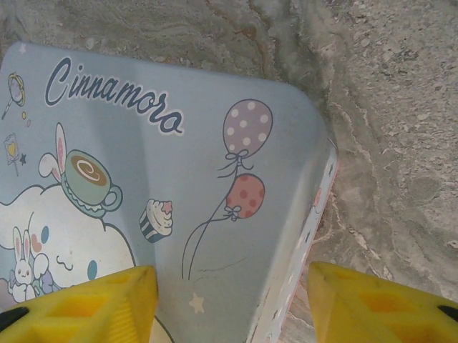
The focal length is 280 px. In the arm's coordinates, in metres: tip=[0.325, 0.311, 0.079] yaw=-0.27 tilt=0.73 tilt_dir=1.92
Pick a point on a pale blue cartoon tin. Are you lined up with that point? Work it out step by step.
Pale blue cartoon tin: at (193, 173)
Where the gripper would land if lowered vertically: (233, 277)
Gap right in the picture ≈ -0.007 m
Gap up in the picture ≈ 0.034 m
Picture right, in the arm's axes = (cos(yaw), sin(yaw)) = (cos(-0.27), sin(-0.27)) = (0.964, -0.267)
Picture up, in the arm's axes = (-sin(yaw), cos(yaw)) = (0.267, 0.964)
Move = gap right * picture right + gap up * picture up = -0.007 * (0.964, -0.267) + 0.034 * (0.267, 0.964) = (0.002, 0.035) m
New position = tip + move = (0.325, 0.311) + (0.002, 0.035) = (0.327, 0.346) m
Distance to move = sqrt(0.002^2 + 0.035^2) = 0.035 m
Lined up (within 0.02 m)? 0.035 >= 0.02, so no
